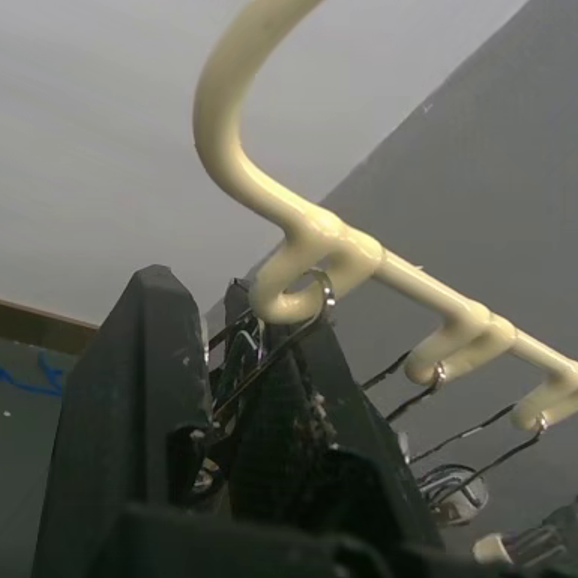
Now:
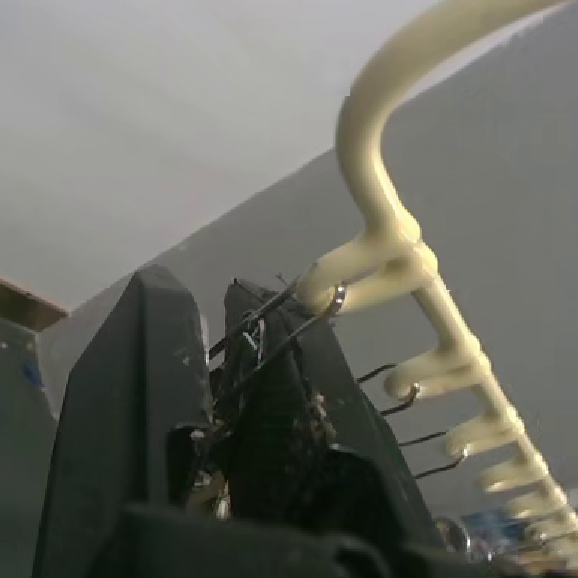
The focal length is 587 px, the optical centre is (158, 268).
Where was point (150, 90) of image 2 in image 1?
hidden
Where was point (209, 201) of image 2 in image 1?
hidden
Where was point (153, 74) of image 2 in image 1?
hidden
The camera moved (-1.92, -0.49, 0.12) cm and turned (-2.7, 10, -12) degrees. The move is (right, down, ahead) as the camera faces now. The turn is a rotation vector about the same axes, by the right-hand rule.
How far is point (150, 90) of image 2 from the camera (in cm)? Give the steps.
In image 1: hidden, so can't triangulate
Depth by eye ≈ 73.2 cm
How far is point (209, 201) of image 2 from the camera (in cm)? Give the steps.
In image 1: hidden, so can't triangulate
Depth by eye ≈ 89.0 cm
